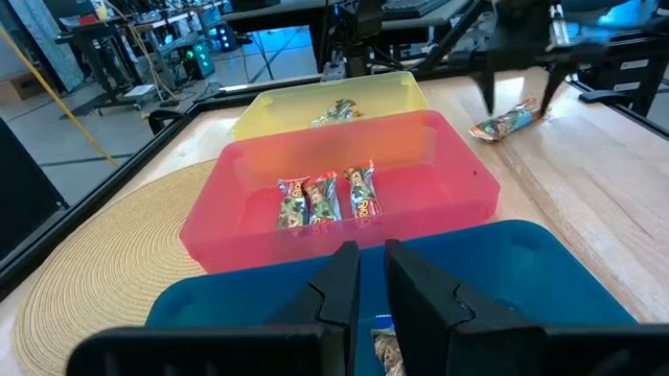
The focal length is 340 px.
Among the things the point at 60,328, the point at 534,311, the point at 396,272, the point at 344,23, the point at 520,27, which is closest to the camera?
the point at 396,272

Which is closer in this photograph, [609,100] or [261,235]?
[261,235]

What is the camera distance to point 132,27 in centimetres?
348.0

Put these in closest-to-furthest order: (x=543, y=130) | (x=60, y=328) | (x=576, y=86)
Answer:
(x=60, y=328)
(x=543, y=130)
(x=576, y=86)

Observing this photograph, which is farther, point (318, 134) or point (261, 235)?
point (318, 134)

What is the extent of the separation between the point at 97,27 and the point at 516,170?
4.382 metres

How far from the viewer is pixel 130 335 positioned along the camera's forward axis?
3.6cm

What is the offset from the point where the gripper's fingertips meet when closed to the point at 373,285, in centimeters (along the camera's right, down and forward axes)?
(1.5, 4.6, 12.4)

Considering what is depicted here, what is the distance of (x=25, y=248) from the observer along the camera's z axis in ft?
1.293

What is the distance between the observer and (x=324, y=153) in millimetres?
424

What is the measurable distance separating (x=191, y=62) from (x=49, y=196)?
8.373 ft

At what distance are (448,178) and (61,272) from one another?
1.432 feet

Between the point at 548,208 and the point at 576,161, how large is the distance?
104 millimetres

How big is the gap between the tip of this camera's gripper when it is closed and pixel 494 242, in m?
0.152

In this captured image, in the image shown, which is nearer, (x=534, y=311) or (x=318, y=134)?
(x=534, y=311)

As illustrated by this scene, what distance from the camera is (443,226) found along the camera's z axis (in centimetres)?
25.5

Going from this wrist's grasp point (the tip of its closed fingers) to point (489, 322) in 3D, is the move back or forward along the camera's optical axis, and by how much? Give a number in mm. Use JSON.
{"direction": "back", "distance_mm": 51}

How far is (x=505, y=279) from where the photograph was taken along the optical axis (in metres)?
0.232

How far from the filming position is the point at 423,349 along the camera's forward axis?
72 mm

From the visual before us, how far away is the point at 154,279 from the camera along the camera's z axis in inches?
13.07

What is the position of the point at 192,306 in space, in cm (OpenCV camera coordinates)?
(-9.4, 7.5, 21.9)

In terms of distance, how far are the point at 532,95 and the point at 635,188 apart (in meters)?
0.283

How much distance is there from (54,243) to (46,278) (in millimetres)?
68

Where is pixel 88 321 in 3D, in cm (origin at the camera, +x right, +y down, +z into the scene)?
(-22.3, 11.6, 30.0)

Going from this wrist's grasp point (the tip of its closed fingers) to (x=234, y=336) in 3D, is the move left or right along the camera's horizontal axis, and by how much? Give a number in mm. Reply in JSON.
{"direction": "left", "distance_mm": 21}

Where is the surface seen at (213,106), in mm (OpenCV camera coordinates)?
(-286, -198, 781)

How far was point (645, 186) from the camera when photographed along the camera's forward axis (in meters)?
0.332
